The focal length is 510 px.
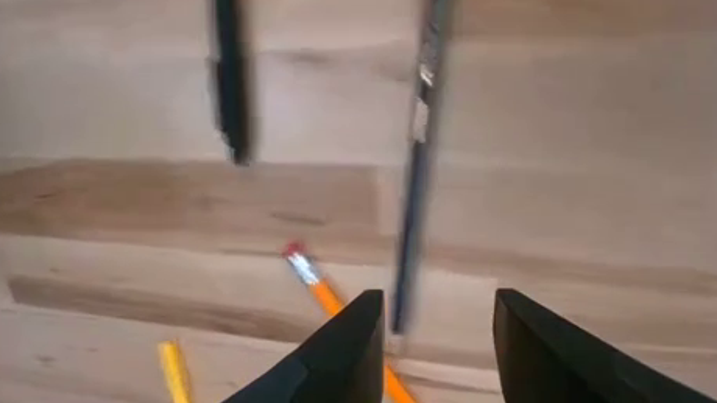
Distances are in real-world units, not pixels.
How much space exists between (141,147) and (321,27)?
105 mm

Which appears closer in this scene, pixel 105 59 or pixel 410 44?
pixel 410 44

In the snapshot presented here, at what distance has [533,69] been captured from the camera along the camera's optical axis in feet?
0.548

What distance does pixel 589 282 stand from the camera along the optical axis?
182mm

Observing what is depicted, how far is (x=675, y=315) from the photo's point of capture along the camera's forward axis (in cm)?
17.4

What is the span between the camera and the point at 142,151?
23.7 cm

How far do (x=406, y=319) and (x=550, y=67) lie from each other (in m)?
0.116

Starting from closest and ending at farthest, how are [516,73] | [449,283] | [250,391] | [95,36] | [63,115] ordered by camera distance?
1. [250,391]
2. [516,73]
3. [449,283]
4. [95,36]
5. [63,115]

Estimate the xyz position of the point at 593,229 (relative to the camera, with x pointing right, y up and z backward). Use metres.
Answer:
(0.085, -0.010, -0.175)

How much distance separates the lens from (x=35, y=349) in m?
0.315

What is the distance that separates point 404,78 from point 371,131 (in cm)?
2.4

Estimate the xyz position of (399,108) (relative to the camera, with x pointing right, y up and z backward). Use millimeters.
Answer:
(16, 34, -188)

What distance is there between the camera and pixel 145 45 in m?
0.219

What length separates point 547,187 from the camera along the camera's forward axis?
177mm

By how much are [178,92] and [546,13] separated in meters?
0.149

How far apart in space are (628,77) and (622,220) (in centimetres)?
4.9

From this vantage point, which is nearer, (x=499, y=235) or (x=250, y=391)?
(x=250, y=391)

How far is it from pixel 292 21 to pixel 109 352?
215 mm

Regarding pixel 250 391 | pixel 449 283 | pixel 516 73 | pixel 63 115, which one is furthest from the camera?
pixel 63 115

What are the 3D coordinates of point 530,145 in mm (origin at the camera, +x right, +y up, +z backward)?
(61, 20, -175)

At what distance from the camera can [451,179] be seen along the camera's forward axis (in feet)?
0.620

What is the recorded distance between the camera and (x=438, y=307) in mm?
207

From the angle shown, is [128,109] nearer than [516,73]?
No
